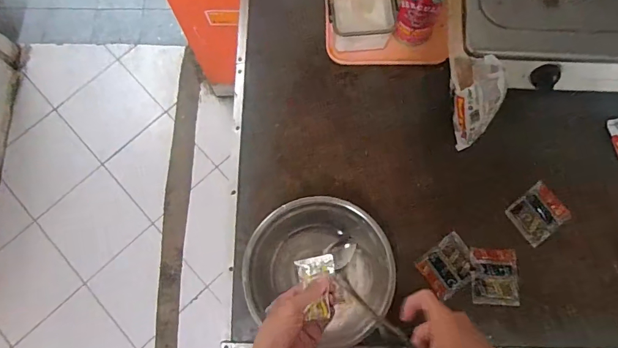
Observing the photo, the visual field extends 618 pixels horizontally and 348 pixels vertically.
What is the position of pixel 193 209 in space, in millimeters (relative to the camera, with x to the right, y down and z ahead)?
(-423, 131, 1515)

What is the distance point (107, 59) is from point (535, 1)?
1576 mm

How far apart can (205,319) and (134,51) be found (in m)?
1.09

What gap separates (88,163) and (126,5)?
2.346 ft

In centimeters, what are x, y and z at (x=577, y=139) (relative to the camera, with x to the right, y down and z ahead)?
(44.2, -5.7, 68.4)

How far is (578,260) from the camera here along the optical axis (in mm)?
663

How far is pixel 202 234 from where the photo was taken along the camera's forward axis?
1510mm

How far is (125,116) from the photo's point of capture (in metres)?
1.63

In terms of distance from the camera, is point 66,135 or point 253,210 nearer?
point 253,210

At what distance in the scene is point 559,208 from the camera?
0.67m

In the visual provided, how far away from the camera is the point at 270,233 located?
2.008ft

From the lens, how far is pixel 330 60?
0.73 metres

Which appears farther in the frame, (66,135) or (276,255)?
(66,135)

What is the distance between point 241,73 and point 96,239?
1066mm

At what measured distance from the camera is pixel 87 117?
5.344ft

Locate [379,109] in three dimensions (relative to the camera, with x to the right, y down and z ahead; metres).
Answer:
(0.122, -0.113, 0.724)

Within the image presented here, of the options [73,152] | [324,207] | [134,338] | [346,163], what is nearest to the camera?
[324,207]

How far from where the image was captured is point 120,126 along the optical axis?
1.62 meters

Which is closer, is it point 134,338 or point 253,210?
point 253,210

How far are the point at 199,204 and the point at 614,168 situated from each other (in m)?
1.24

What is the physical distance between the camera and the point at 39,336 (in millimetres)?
1399

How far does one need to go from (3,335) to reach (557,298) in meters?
1.65

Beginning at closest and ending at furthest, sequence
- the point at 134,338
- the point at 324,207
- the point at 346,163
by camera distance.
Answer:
the point at 324,207, the point at 346,163, the point at 134,338
